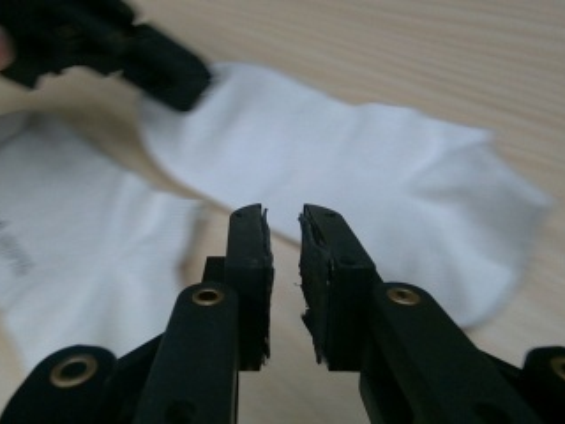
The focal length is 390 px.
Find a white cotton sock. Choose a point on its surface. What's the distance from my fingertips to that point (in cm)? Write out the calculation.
Where the fingertips would meet: at (278, 234), depth ~ 11.2 cm
White cotton sock: at (66, 235), depth ~ 17.7 cm
Ahead = object depth - fingertip depth = 17.7 - 11.2 = 6.5 cm
Right of the fingertips ~ -9.3 cm
Down from the fingertips ~ 0.5 cm
Distance = sqrt(ahead**2 + right**2 + down**2) = sqrt(6.5**2 + (-9.3)**2 + 0.5**2) = 11.4 cm
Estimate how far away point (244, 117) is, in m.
0.202
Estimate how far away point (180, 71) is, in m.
0.185
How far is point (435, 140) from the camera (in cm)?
17.4
